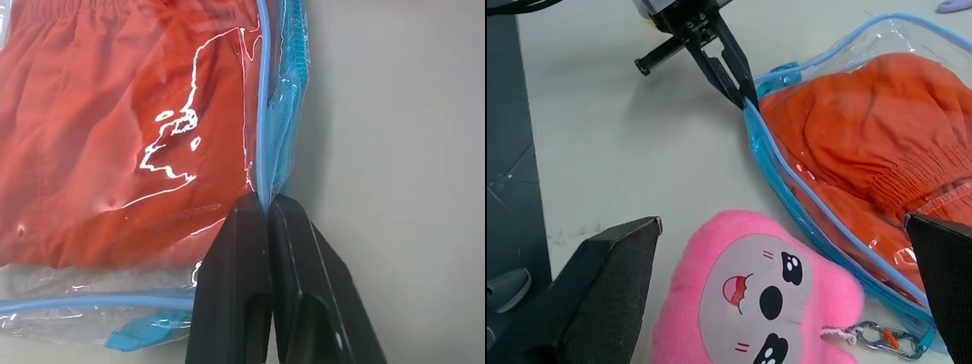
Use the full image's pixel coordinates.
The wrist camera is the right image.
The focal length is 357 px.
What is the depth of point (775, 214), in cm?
25.0
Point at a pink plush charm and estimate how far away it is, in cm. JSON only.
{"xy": [757, 330], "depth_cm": 15.3}
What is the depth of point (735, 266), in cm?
16.6
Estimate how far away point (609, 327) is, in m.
0.069
